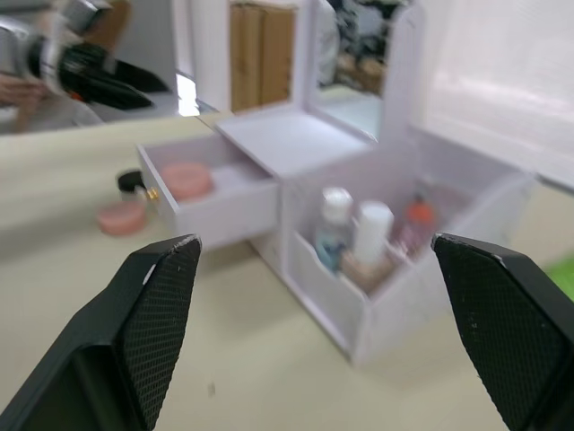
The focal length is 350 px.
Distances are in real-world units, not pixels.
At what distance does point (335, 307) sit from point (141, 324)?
0.232 metres

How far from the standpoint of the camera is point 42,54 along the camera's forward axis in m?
0.352

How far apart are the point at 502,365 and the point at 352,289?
0.186 m

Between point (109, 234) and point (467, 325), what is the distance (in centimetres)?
40.9

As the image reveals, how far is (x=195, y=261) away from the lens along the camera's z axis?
95mm

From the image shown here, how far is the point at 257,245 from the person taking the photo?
1.236 feet

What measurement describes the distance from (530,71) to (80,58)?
70.6 cm

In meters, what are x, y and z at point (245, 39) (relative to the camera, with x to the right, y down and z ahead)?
(-0.089, -0.342, 0.702)

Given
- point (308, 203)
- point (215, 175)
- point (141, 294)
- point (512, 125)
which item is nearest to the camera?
point (141, 294)

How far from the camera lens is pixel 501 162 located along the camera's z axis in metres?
0.309

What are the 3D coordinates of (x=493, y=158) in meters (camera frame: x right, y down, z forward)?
(0.182, -0.047, 0.315)

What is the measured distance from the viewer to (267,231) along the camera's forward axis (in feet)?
1.146

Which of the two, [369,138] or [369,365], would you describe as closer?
[369,365]

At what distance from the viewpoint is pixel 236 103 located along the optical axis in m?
0.802

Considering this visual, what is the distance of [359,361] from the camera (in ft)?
0.910

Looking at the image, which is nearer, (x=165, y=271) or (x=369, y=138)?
(x=165, y=271)

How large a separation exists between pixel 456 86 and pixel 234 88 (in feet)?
1.561

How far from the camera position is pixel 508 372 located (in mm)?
71

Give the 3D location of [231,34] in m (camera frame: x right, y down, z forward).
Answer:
(-0.125, -0.376, 0.751)

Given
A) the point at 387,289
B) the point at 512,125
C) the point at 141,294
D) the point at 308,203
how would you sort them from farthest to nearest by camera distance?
the point at 512,125
the point at 308,203
the point at 387,289
the point at 141,294

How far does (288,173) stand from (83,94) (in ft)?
0.774

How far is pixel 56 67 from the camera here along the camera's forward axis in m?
0.353
